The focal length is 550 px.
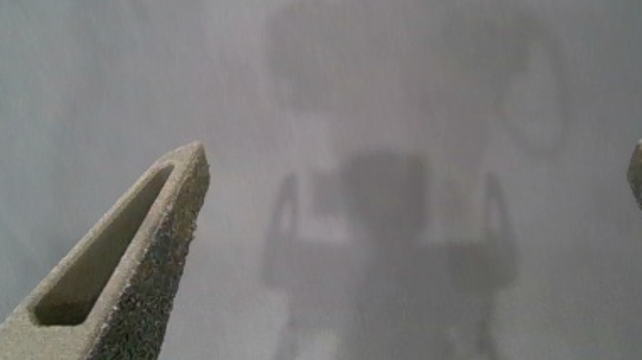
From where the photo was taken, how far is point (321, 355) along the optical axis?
0.295 metres

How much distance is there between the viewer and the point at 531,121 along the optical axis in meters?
0.279

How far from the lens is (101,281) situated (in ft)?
0.306

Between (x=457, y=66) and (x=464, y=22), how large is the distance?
2.3cm

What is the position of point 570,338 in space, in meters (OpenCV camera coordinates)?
(0.136, 0.087, 0.286)

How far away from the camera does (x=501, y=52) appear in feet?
0.911

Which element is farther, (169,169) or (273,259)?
(273,259)

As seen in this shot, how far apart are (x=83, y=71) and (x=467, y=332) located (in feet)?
0.798

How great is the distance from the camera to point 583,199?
11.03 inches

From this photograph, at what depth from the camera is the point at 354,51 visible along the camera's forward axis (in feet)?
0.926

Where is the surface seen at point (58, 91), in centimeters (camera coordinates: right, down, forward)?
(-13.4, -4.5, 29.3)

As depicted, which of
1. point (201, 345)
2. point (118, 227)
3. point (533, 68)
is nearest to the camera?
point (118, 227)

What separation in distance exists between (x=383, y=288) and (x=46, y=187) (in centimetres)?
18.4

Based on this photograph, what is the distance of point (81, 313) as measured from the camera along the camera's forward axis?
8.8cm

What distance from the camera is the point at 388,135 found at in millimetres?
284

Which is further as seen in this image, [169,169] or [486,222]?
[486,222]

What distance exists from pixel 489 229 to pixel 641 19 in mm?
136

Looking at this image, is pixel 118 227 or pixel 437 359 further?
pixel 437 359

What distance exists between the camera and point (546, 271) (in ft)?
0.932

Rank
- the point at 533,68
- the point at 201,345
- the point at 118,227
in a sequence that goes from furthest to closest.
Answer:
the point at 201,345, the point at 533,68, the point at 118,227

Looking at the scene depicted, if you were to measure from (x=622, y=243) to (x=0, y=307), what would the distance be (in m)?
0.333

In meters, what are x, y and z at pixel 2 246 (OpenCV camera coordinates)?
(-0.166, 0.035, 0.300)

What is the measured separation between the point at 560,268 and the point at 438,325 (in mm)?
72
